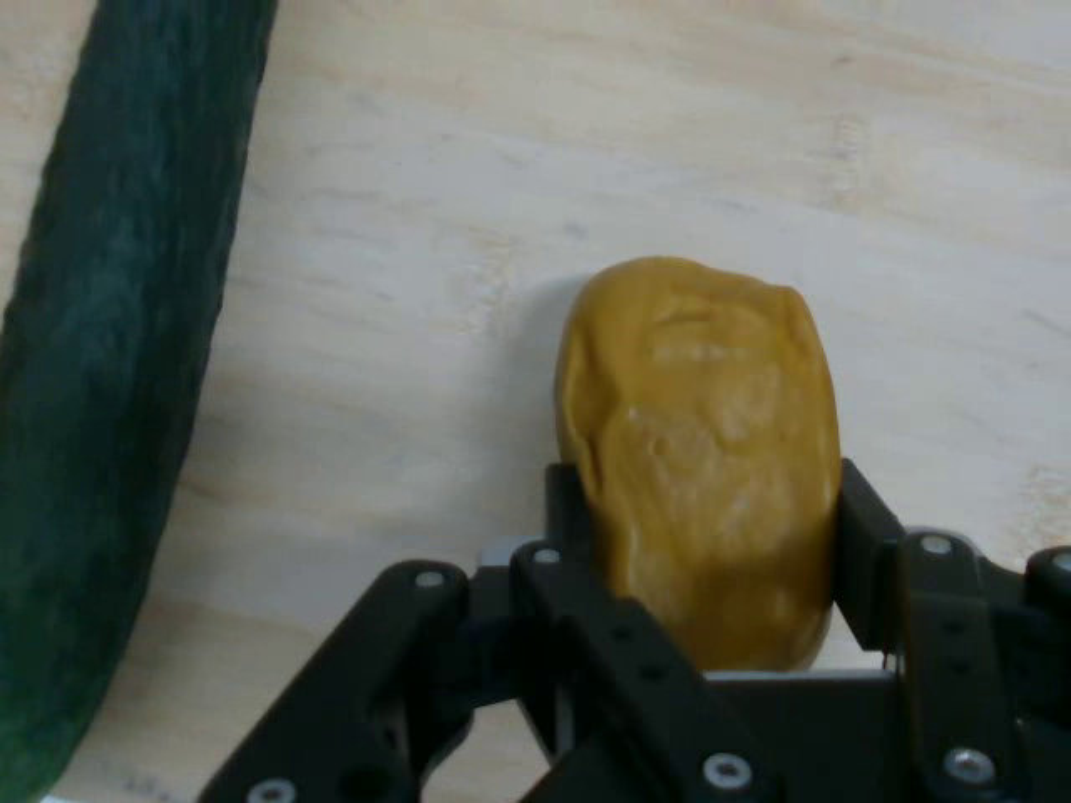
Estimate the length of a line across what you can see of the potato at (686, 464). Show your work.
Real size ≈ 4.6 cm
Edge pixels: (574, 464), (840, 464)
Apparent size = 840 − 574 = 266 px
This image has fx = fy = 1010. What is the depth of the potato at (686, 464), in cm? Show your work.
Distance = focal length × real size / apparent size = 1010 × 4.6 / 266 = 17.5 cm
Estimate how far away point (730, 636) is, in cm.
16.7
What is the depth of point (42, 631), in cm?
17.8
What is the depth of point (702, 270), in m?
0.193
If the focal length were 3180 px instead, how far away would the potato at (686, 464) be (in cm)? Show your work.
Distance = focal length × real size / apparent size = 3180 × 4.6 / 266 = 55.0 cm
